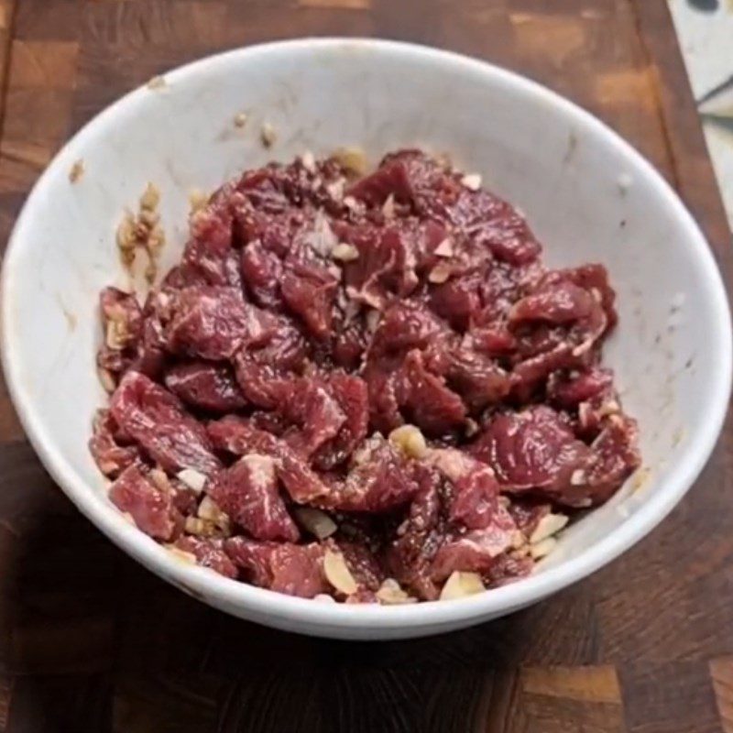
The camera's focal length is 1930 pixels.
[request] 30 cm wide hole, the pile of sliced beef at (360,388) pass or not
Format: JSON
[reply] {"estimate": true}
